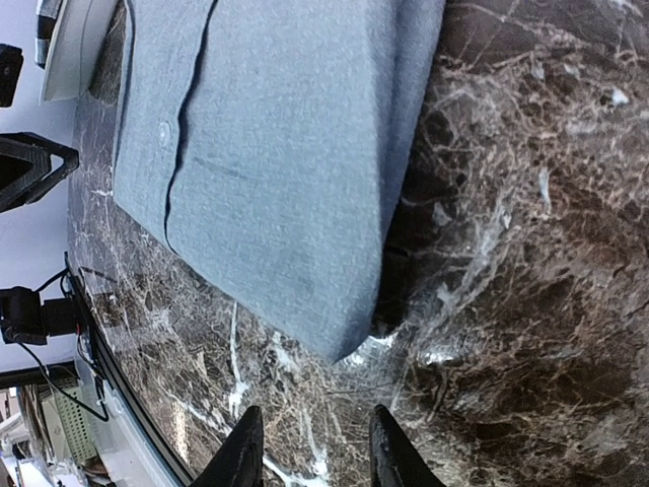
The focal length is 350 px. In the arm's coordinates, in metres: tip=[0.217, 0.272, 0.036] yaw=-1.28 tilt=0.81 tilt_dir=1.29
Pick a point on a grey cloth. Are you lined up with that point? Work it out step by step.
Grey cloth: at (269, 121)
Spot straight below the gripper: (367, 390)
Error right in the picture ~ -0.032 m
Error up in the picture ~ 0.095 m
Picture right, in the arm's axes = (cos(yaw), sin(yaw)) = (cos(-1.28), sin(-1.28)) = (0.287, -0.958)
Picture up, in the arm's axes = (-sin(yaw), cos(yaw)) = (0.958, 0.287)
Move = error right * picture right + error up * picture up = -0.032 * (0.287, -0.958) + 0.095 * (0.958, 0.287) = (0.082, 0.058) m
New position = tip + move = (0.217, 0.272) + (0.082, 0.058) = (0.299, 0.330) m
Length of the move = sqrt(0.082**2 + 0.058**2) = 0.100 m
Lined up (within 0.02 m)? 0.100 >= 0.02, so no
